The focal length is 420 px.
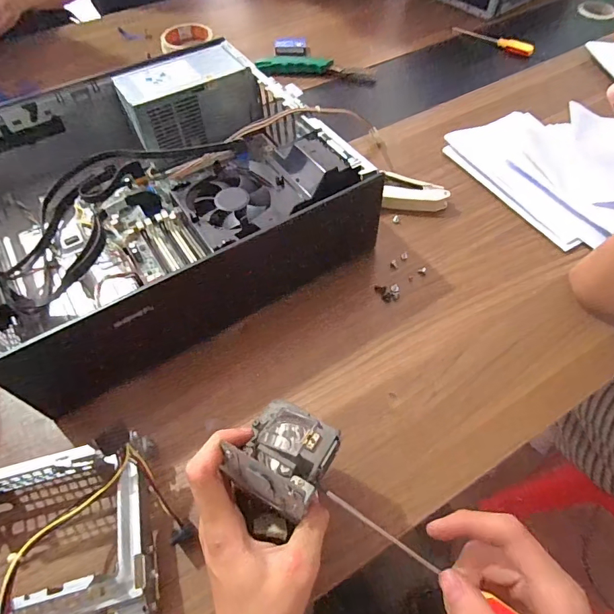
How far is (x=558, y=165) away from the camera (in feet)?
1.77

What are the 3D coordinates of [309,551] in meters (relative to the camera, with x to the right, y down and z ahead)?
(0.002, 0.148, 0.249)

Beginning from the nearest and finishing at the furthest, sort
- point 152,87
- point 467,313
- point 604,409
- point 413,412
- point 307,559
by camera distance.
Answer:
point 307,559, point 413,412, point 467,313, point 152,87, point 604,409

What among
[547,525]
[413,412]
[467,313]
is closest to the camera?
[413,412]

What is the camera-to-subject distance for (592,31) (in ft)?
2.76

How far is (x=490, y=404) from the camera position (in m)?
0.37

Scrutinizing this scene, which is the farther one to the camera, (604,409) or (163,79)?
(604,409)

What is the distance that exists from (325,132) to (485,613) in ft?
1.38

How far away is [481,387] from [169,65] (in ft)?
1.71

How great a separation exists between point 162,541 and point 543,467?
1.03 meters

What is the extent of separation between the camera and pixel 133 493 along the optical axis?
0.32 meters

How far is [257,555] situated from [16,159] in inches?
21.32

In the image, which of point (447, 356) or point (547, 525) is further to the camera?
point (547, 525)

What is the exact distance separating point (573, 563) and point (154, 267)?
1.15m

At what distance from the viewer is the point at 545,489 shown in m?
1.03

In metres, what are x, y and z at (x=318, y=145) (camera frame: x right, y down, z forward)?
(0.013, -0.165, 0.440)

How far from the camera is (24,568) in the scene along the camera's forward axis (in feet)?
1.03

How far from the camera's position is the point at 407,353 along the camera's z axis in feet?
1.32

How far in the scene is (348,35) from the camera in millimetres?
941

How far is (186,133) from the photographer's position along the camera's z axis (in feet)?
1.76

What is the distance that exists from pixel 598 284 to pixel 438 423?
0.21 metres

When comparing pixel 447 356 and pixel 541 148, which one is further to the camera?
pixel 541 148

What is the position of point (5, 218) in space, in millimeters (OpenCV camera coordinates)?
(-359, -105, 517)
